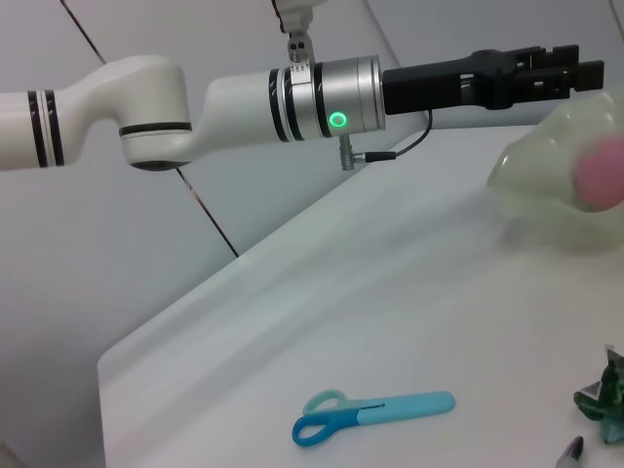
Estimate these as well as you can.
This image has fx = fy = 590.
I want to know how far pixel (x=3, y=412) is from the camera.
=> Around 80 cm.
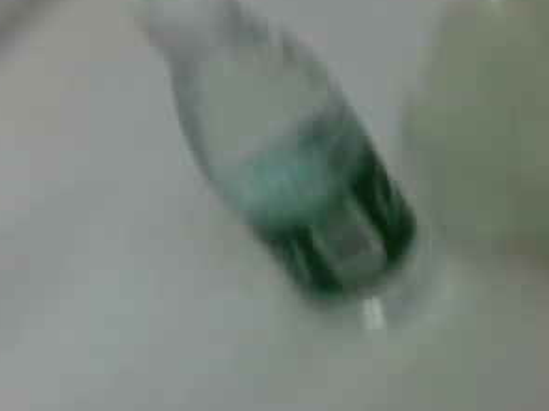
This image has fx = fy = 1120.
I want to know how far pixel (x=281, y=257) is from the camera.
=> Around 44 cm.
